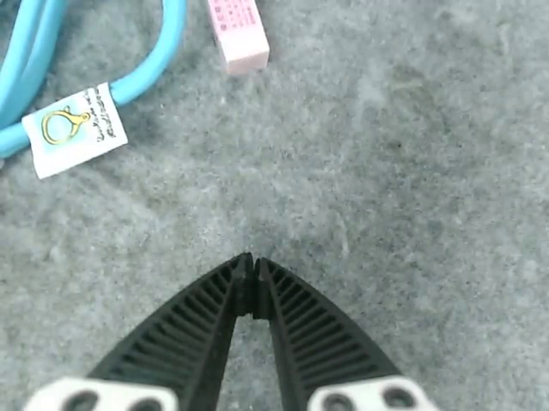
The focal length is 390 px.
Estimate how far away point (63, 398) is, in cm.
7.1
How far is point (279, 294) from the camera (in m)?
0.111
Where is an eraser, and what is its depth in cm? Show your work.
Location: (238, 33)
Opposite edges: (216, 39), (262, 26)
Size in the image = sqrt((262 - 216)^2 + (39 - 26)^2) = 48 px
Real size: about 1.6 cm
Distance from the camera = focal length * real size / size in the image = 390 * 1.6 / 48 = 13.0 cm
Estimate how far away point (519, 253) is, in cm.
14.5
